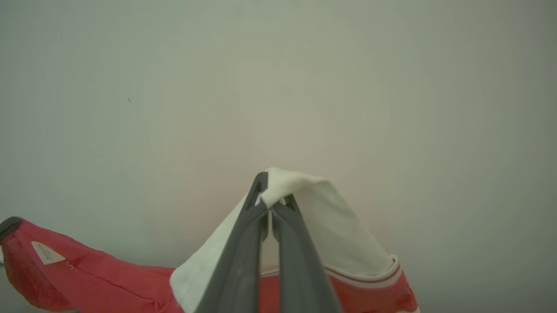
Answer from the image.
**How much distance separates the camera from pixel (x=162, y=69) (cm)?**
31.4 cm.

**Has pixel (x=423, y=192) got more than 50 cm of space between it and the camera?**
No.

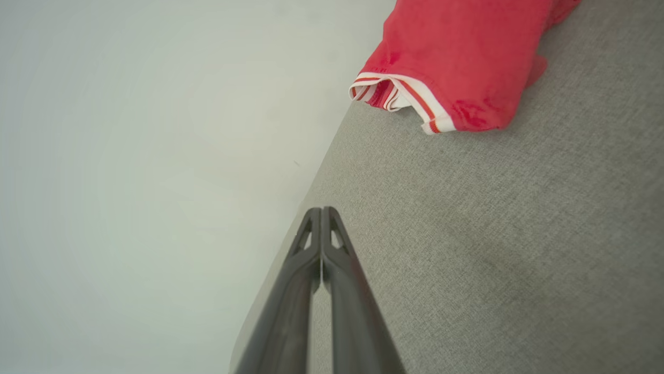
**How much distance separates the camera from pixel (x=422, y=241) (cm)?**
20.1 cm.

**Has pixel (x=201, y=147) got more than 70 cm of space between it and the camera?**
No.

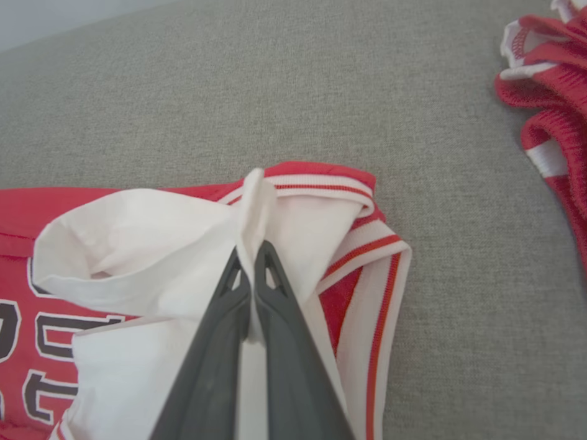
**How much distance separates the camera from pixel (x=553, y=312) (cm)?**
13.4 cm.

**Has pixel (x=343, y=362) got more than 7 cm of space between it and the camera?**
Yes.

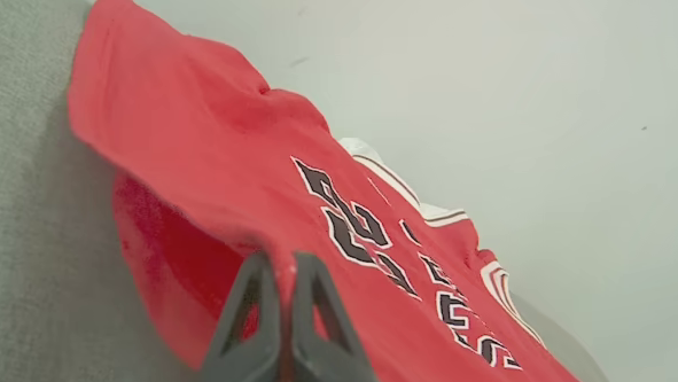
**How much distance separates the camera from pixel (x=347, y=70) (cm)?**
57.2 cm.

**Has pixel (x=525, y=90) got more than 200 cm of space between it and the camera?**
No.

